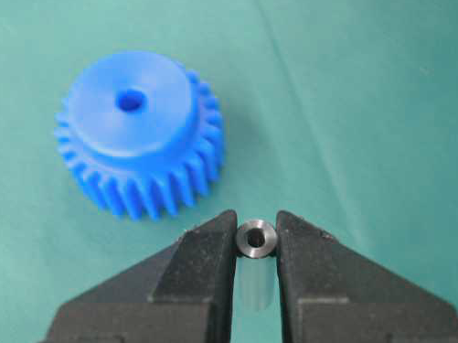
the gear real width = 0.078 m
